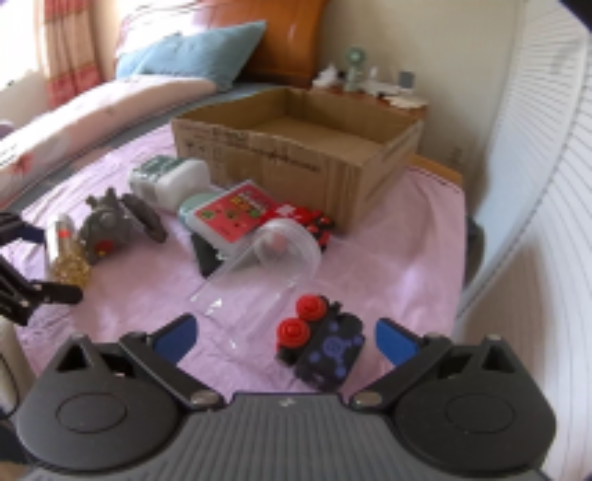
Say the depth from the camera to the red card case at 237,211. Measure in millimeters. Estimated at 237 mm.
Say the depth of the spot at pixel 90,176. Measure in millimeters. Around 351 mm.
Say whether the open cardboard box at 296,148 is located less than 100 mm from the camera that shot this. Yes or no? no
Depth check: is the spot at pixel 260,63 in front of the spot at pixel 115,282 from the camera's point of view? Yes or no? no
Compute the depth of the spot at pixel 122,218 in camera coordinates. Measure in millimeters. It's roughly 226 mm from the lens.
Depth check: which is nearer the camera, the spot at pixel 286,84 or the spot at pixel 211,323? The spot at pixel 211,323 is closer.
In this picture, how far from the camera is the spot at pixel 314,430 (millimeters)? Depth: 47 mm.
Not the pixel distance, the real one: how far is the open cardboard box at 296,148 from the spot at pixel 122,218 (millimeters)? Best guess: 173 mm.
